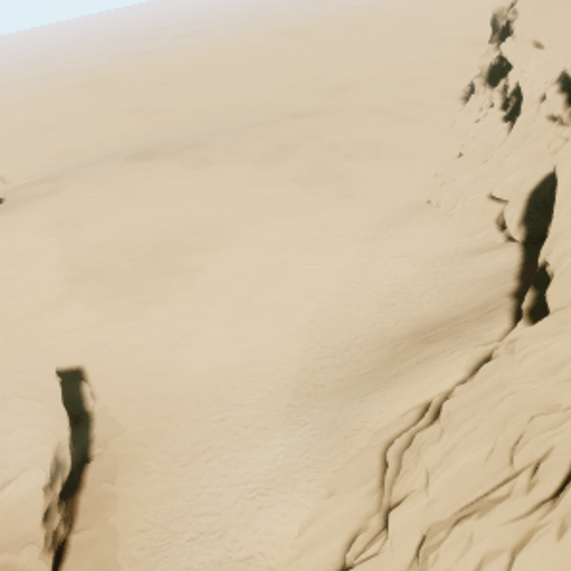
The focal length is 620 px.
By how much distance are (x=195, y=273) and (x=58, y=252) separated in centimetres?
1000

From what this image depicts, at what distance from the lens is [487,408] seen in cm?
2181

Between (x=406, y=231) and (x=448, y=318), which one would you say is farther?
(x=406, y=231)

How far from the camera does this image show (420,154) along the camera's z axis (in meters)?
58.8

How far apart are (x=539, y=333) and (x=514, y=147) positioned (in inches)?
1018

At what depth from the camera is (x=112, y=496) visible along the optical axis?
2888 centimetres

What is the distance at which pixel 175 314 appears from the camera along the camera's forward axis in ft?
123

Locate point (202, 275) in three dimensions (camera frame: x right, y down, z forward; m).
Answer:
(-5.51, -0.88, 40.12)

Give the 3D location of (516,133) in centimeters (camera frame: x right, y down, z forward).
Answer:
(1692, -1158, 4609)

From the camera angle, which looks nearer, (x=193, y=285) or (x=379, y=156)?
(x=193, y=285)

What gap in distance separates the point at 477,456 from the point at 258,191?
32.4 meters

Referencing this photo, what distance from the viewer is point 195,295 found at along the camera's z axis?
38721 millimetres

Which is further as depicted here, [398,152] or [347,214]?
[398,152]

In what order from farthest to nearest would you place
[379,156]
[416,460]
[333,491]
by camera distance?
[379,156], [333,491], [416,460]

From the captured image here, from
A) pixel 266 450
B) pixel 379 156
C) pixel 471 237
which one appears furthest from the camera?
pixel 379 156

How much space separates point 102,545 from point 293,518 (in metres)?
8.07

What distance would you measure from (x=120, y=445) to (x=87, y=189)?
25918mm

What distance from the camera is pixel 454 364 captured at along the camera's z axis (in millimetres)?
29774

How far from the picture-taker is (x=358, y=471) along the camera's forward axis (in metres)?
26.8

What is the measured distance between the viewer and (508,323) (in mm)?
31646

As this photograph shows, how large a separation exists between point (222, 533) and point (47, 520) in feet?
23.2

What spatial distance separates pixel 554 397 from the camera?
21.1 meters

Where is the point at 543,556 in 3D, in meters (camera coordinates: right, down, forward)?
(5.76, 5.96, 16.00)
